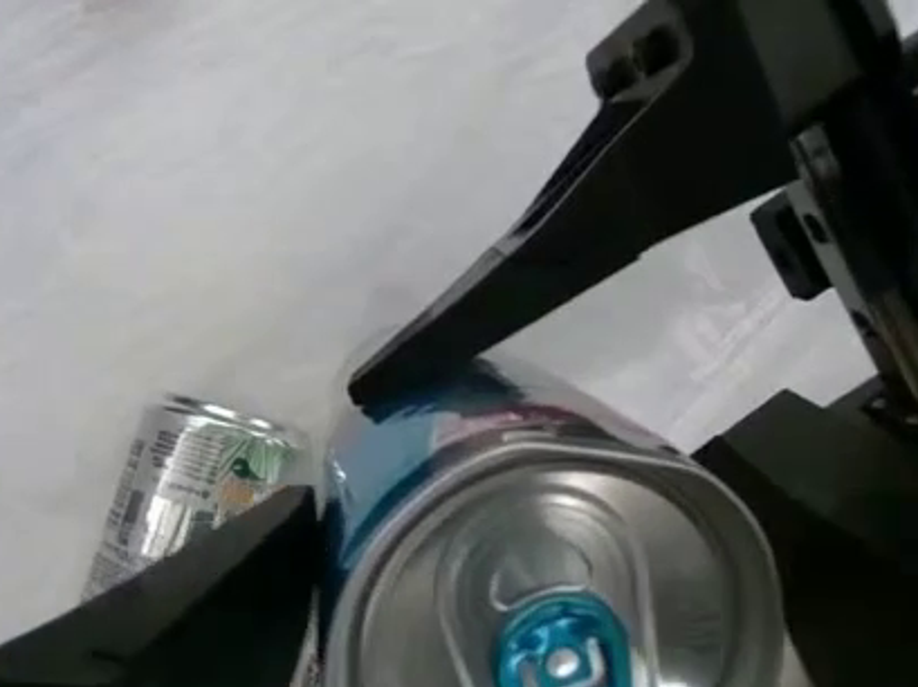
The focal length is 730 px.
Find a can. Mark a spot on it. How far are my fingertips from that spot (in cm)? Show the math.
Where the fingertips would meet: at (537, 529), depth ≈ 10.9 cm
Can: at (551, 596), depth ≈ 9.1 cm
Forward = object depth − fingertip depth = 9.1 − 10.9 = -1.8 cm
Right of the fingertips ≈ 0.0 cm
Down from the fingertips ≈ 0.5 cm
Total distance = √(forward² + right² + down²) = √((-1.8)² + 0.0² + 0.5²) = 1.9 cm
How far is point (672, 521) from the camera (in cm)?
9.3
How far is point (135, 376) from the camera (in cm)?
27.2
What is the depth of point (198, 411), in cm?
23.0
